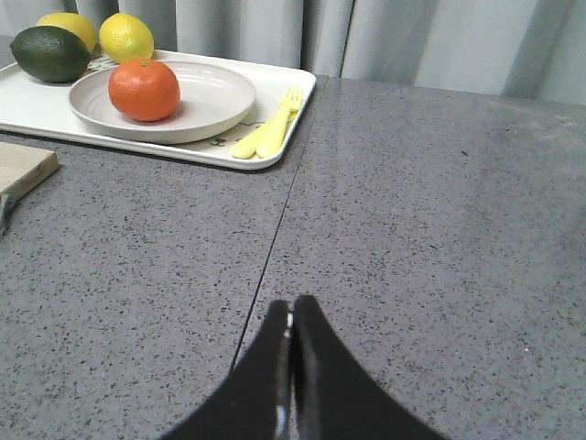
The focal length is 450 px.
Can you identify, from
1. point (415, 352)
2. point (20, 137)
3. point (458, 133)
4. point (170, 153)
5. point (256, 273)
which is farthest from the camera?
point (458, 133)

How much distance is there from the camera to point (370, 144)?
1.629 feet

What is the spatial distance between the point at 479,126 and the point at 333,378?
1.781 feet

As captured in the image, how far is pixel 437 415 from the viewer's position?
24.4cm

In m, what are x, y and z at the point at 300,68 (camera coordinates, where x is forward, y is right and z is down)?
(0.688, 0.016, -0.214)

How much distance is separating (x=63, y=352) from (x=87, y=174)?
0.643 ft

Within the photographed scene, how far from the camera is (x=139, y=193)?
391mm

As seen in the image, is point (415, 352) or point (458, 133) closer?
point (415, 352)

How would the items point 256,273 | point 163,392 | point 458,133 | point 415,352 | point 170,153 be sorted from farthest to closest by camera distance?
point 458,133, point 170,153, point 256,273, point 415,352, point 163,392

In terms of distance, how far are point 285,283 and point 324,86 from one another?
1.277ft

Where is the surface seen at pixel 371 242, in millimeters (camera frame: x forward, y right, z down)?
(358, 64, 26)

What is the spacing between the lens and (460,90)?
66.4 centimetres

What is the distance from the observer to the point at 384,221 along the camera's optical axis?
38.1 centimetres

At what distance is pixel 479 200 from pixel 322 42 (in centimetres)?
34.8

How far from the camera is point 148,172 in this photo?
42.0 centimetres

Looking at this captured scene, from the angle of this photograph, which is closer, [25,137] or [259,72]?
[25,137]

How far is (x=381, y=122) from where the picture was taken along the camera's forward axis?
54.6 cm

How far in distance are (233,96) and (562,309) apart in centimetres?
40.6

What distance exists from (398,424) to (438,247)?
1.025 ft

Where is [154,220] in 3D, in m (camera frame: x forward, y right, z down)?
(0.362, -0.109, 0.009)

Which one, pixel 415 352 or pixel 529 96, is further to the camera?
pixel 529 96

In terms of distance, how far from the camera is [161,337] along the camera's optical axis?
0.894 ft

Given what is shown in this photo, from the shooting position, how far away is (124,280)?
0.308m
